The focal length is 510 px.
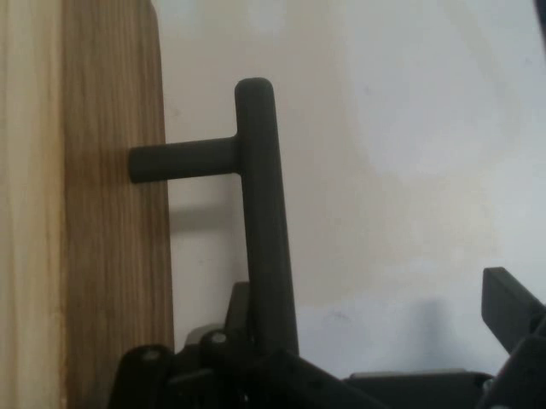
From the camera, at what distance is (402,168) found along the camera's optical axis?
0.826 ft

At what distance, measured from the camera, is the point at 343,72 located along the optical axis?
0.869 feet

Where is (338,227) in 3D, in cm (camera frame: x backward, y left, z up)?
(-24.6, -3.1, -1.2)

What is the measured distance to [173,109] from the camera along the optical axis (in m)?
0.266

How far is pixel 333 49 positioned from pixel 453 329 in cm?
14.9

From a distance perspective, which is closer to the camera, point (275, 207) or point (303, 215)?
point (275, 207)

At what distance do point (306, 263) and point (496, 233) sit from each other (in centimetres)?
8.8

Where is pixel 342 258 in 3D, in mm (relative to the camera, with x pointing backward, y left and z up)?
(-243, -32, -26)

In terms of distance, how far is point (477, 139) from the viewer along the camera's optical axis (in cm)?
25.1

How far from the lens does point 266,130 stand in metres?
0.173

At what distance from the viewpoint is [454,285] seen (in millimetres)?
236

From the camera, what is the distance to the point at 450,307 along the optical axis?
23.4 cm

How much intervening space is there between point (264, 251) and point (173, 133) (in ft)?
0.414

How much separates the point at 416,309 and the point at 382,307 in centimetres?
1.5

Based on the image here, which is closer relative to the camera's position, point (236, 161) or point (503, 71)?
point (236, 161)

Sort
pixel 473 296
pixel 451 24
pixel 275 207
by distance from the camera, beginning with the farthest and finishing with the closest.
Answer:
pixel 451 24
pixel 473 296
pixel 275 207

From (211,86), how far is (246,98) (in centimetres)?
9.7

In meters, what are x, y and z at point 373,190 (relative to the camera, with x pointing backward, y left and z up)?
(-0.249, -0.048, 0.007)

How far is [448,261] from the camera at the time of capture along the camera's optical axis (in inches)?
9.38

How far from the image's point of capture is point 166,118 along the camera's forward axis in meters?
0.265

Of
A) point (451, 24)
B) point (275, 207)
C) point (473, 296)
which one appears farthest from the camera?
point (451, 24)

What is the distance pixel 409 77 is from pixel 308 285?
11.7 cm
